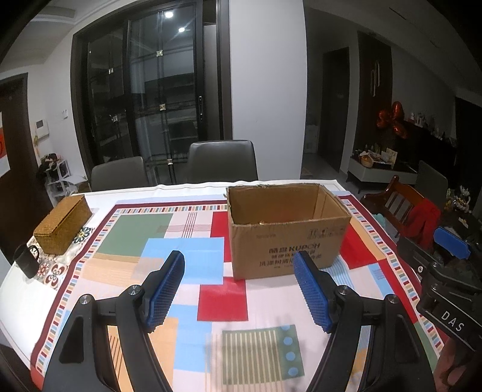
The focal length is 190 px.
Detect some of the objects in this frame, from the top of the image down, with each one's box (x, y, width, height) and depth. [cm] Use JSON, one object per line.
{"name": "red balloon", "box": [377, 109, 13, 20], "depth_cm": 176.7}
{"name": "dark gray chair", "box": [187, 140, 71, 43], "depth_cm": 99.9}
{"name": "dark gray chair", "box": [90, 156, 59, 35], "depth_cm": 82.7}
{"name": "brown cardboard box", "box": [227, 184, 124, 95], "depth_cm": 29.3}
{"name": "patchwork tablecloth", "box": [30, 193, 413, 199], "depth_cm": 27.5}

